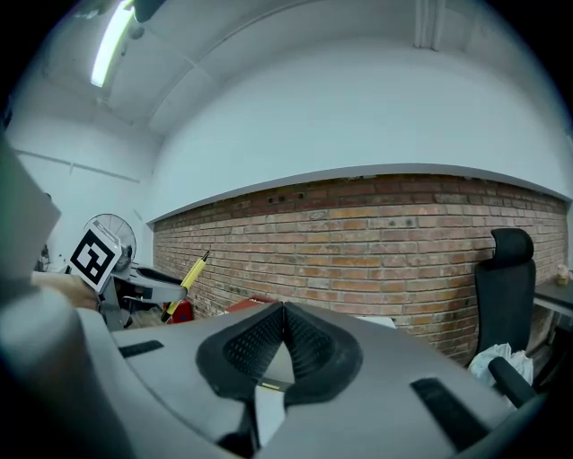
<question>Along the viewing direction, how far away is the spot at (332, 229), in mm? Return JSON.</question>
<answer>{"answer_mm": 634}</answer>
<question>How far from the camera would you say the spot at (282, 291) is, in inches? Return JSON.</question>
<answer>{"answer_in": 27.6}</answer>
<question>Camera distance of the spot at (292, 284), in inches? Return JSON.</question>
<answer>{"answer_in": 26.9}</answer>
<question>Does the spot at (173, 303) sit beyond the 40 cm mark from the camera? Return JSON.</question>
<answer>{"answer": false}</answer>
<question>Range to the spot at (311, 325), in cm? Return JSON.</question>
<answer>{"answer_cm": 6.9}</answer>
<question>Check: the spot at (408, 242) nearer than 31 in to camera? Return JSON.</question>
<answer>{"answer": true}</answer>
